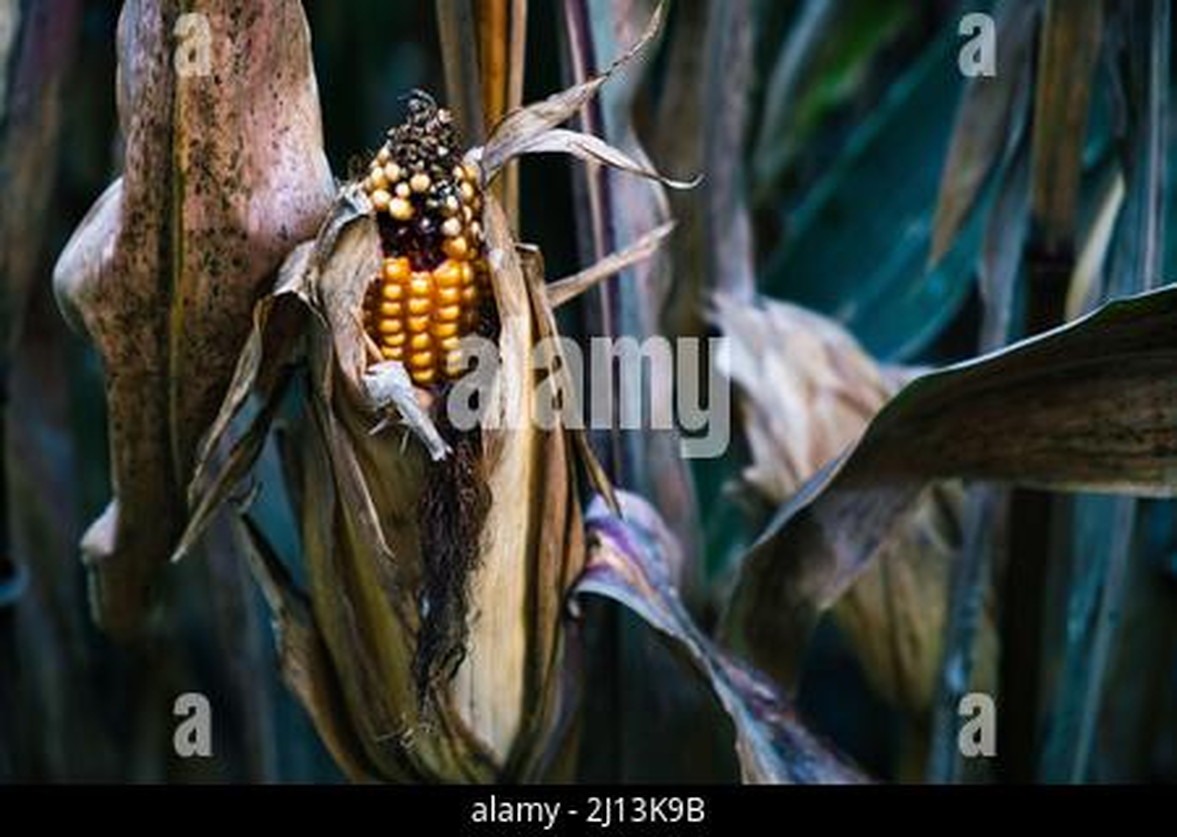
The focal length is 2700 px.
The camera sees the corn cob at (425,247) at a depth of 0.803 m.
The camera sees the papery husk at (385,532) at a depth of 0.843 m.
